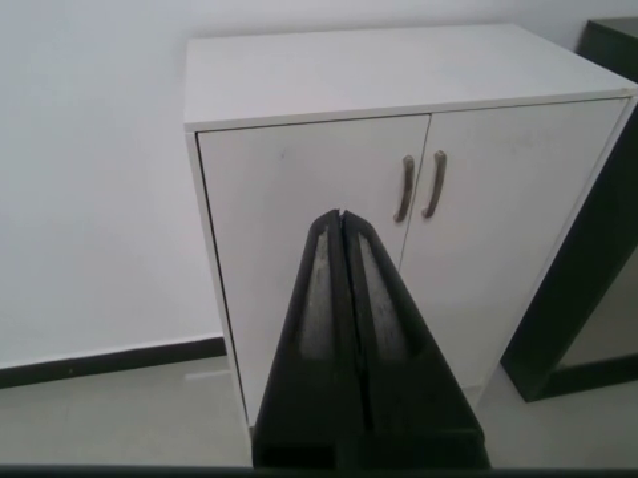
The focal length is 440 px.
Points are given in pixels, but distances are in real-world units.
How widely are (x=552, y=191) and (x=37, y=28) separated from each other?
2.536 feet

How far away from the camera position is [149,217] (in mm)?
861

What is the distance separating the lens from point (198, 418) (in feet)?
3.479

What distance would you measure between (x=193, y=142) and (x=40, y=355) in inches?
36.11

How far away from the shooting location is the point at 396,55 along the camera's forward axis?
0.601 m

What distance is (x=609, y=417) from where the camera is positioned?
1.142m

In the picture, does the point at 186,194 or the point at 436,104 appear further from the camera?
the point at 186,194

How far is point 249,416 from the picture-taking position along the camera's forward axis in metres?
0.835

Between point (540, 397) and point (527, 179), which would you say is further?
point (540, 397)

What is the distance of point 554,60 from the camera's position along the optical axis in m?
0.612

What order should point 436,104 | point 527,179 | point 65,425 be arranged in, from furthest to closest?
point 65,425 > point 527,179 > point 436,104

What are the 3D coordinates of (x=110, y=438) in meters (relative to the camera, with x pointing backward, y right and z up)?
(-1.018, -0.497, -0.478)

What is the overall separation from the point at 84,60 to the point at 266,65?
0.316 metres

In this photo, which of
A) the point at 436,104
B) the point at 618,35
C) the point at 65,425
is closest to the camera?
the point at 436,104

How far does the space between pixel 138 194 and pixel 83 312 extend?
0.368 m

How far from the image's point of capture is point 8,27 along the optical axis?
0.611 meters

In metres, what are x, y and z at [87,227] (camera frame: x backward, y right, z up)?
(-0.845, -0.456, 0.022)

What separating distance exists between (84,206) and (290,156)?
532mm

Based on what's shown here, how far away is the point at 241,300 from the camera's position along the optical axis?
0.615 meters

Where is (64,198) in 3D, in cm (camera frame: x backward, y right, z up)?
(-79.5, -47.2, 7.5)

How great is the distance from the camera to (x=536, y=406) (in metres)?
1.149

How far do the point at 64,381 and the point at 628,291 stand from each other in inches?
51.85

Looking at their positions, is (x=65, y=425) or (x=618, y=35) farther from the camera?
(x=65, y=425)
